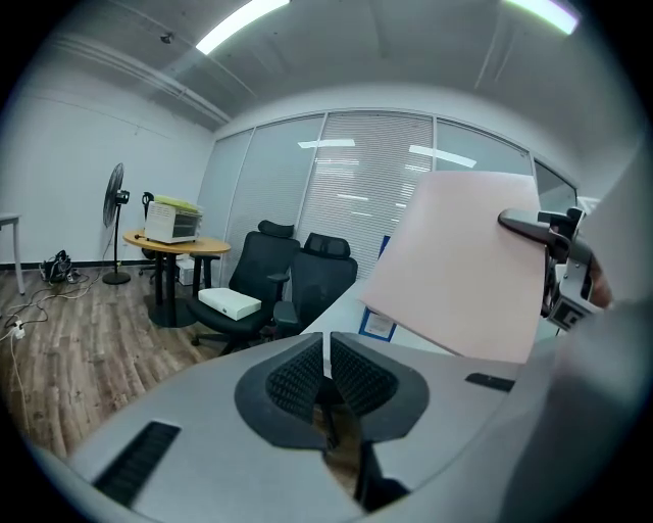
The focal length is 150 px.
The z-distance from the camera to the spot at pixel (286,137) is 4.8ft.
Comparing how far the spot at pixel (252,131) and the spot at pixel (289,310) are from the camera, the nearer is the spot at pixel (289,310).
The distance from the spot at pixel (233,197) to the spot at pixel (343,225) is 5.0ft.
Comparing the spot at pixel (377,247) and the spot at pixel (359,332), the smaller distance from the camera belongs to the spot at pixel (359,332).
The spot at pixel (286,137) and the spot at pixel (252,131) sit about 2.3ft from each other.
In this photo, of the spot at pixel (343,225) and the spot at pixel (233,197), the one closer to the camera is the spot at pixel (343,225).
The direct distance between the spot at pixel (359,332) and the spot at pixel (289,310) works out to 1.1ft.
